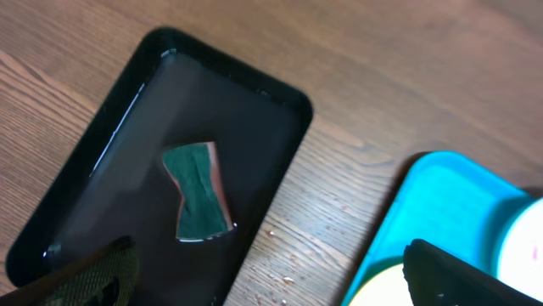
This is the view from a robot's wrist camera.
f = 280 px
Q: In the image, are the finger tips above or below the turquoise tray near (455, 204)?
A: below
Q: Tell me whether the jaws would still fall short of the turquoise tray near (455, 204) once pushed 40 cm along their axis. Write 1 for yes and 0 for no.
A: 0
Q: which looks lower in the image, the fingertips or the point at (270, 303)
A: the point at (270, 303)
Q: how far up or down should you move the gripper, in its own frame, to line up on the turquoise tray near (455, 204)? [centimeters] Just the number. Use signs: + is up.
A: -11.7
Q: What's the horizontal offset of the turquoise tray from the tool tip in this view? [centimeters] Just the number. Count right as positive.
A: 21.0
